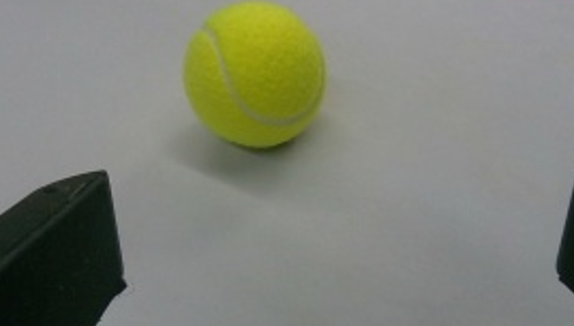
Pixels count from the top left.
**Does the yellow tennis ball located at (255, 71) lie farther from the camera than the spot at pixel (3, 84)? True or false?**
false

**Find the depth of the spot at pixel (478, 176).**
Its depth is about 21.9 centimeters.

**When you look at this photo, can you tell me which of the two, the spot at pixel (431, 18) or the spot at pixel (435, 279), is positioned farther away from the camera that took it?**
The spot at pixel (431, 18) is the more distant one.

